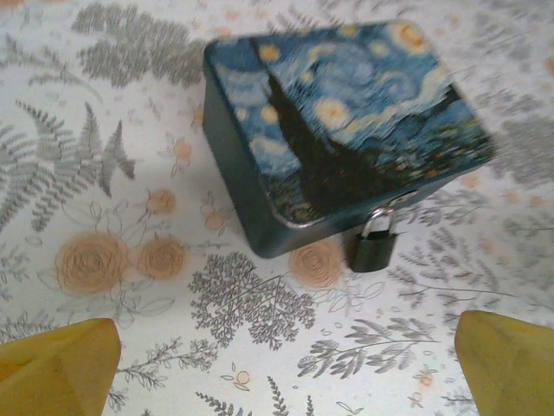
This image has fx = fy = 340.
Does the padlock @ (375, 247) or the point at (525, 76) sit farther from the camera?
Answer: The point at (525, 76) sits farther back.
Give me the direct distance from the point at (525, 76) to the padlock @ (375, 247).
Answer: Roughly 35.3 centimeters.
Which object has the greater depth, the point at (195, 32) or the point at (350, 181)?
Answer: The point at (195, 32) is further.
What distance separates the point at (277, 169) from the camera?
Answer: The point at (277, 169) sits about 18.0 centimeters away.
What's the distance to the point at (291, 21) from the camera position?
Answer: 34.1 centimeters, roughly.
How much depth separates the point at (41, 356) from the point at (16, 154)?
Answer: It's 15.3 centimeters farther away.
